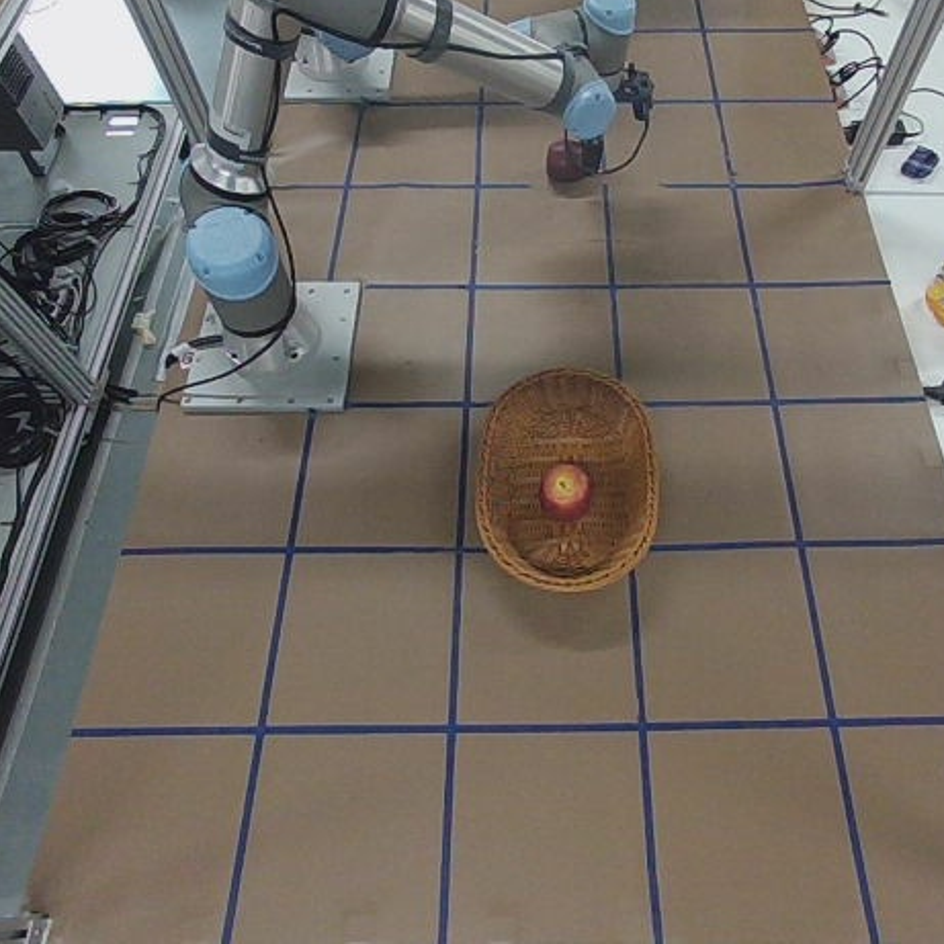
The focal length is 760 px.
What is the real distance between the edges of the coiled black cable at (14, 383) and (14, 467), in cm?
23.2
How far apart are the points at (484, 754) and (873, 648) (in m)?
0.522
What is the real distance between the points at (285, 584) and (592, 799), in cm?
49.4
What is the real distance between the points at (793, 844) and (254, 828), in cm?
63.1
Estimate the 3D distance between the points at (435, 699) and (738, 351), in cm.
71.1
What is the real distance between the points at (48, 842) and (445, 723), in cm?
47.7
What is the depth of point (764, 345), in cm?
123.2
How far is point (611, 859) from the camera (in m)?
0.875
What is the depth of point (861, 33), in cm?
175.7
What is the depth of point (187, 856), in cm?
87.9
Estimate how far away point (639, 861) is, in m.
0.872
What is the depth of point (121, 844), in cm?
88.3
